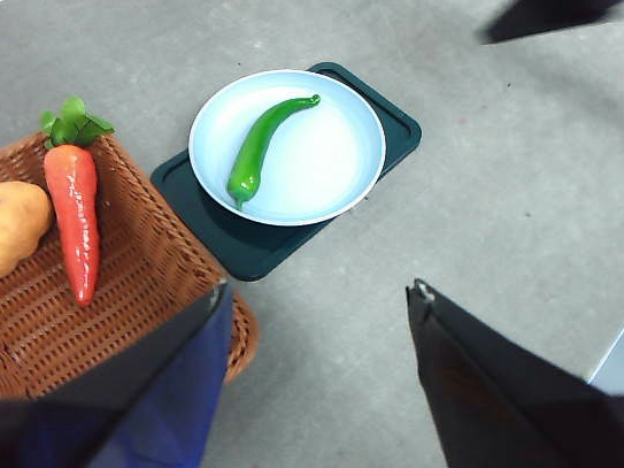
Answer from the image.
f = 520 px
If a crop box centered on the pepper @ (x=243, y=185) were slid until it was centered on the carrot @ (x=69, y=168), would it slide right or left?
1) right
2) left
2
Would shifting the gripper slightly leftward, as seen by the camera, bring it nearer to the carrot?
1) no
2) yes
2
